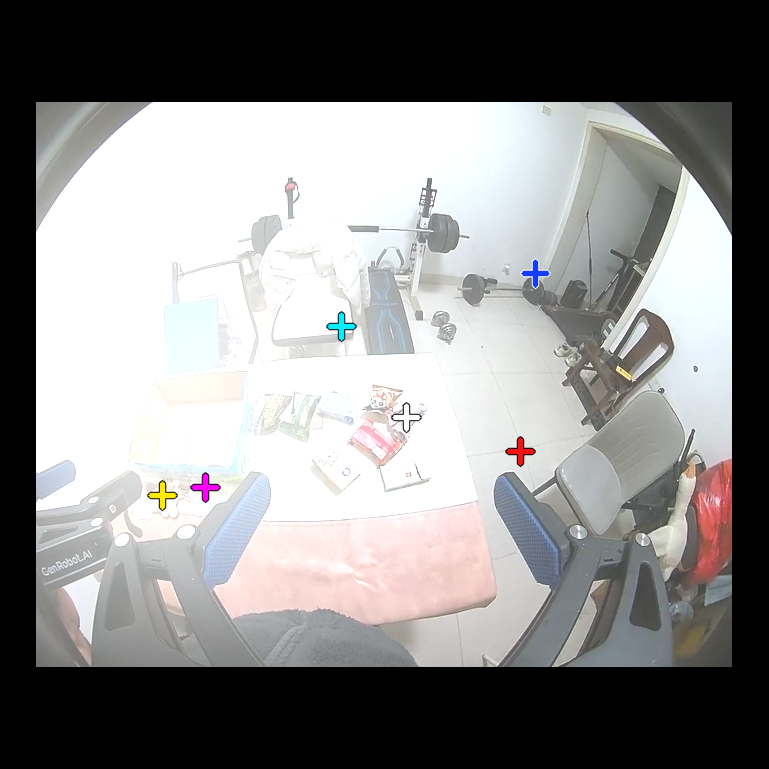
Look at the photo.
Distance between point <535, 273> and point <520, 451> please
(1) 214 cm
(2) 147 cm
1
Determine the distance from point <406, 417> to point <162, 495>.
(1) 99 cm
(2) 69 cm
2
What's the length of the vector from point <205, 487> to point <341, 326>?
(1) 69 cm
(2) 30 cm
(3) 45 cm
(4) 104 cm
4
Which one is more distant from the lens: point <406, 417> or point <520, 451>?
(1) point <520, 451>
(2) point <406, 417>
1
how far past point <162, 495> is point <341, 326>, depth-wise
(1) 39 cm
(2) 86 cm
2
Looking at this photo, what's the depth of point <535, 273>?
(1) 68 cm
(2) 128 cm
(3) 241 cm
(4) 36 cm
3
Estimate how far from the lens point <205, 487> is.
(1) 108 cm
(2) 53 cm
2
